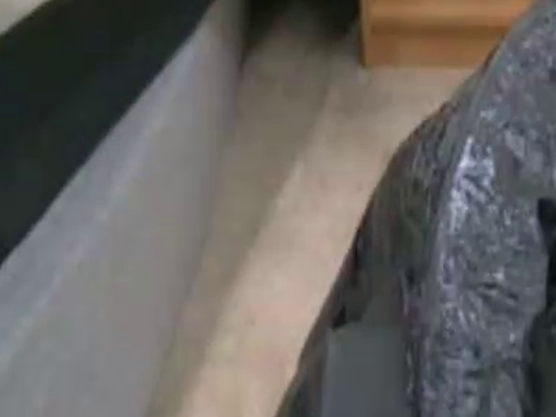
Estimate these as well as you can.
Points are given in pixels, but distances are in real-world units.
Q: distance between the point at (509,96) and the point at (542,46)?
about 0.6 inches
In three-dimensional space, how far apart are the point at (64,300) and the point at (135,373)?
about 4.5 inches
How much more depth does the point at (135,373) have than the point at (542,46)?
about 19.4 inches
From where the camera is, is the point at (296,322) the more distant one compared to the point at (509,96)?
yes
